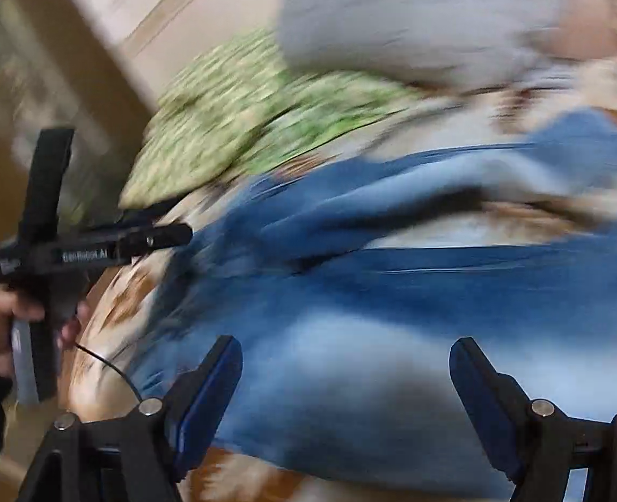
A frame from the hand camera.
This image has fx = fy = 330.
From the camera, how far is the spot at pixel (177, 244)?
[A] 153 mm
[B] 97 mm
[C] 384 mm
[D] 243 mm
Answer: D
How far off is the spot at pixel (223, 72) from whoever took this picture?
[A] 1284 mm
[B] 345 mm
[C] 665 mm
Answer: C
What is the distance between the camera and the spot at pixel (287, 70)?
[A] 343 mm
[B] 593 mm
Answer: B
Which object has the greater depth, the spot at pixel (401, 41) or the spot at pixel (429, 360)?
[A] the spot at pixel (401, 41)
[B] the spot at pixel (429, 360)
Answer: A
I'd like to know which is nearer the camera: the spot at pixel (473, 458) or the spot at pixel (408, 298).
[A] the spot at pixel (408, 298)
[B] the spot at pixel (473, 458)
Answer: B
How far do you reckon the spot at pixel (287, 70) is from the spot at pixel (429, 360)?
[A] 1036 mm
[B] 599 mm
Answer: B
